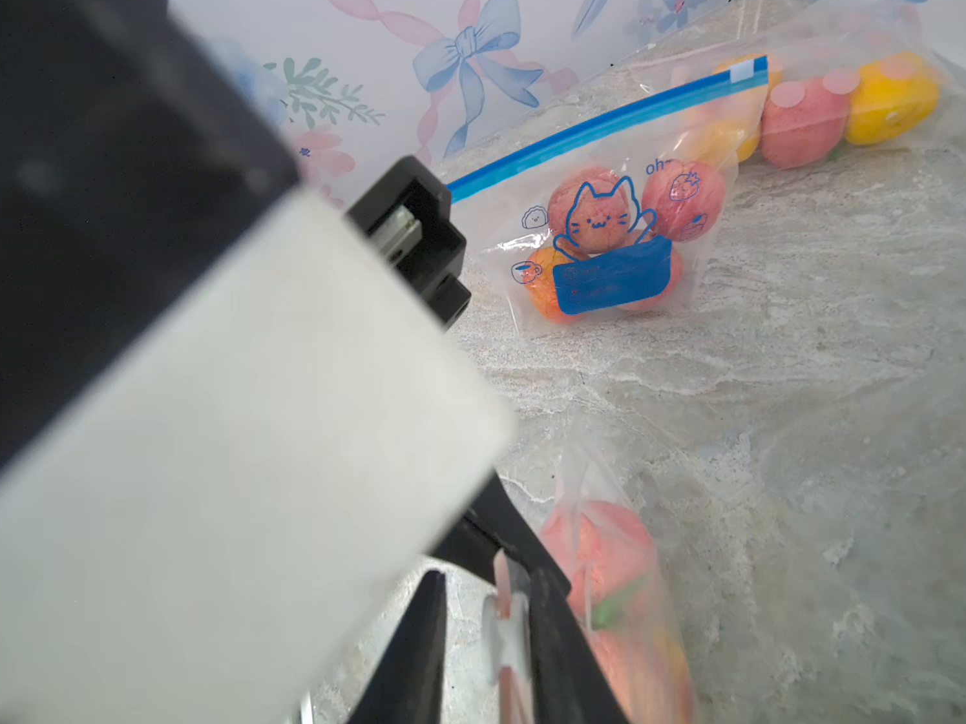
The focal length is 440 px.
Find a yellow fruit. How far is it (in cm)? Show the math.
Pixel: (895, 98)
Edges: (874, 63), (900, 134)
Size in pixels = √((900 − 874)² + (134 − 63)²) = 76 px
Physical size ≈ 5.9 cm
Distance = focal length × physical size / size in pixels = 440 × 5.9 / 76 = 34.2 cm
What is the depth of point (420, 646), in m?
0.07
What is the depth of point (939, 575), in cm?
26.1
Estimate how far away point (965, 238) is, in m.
0.34
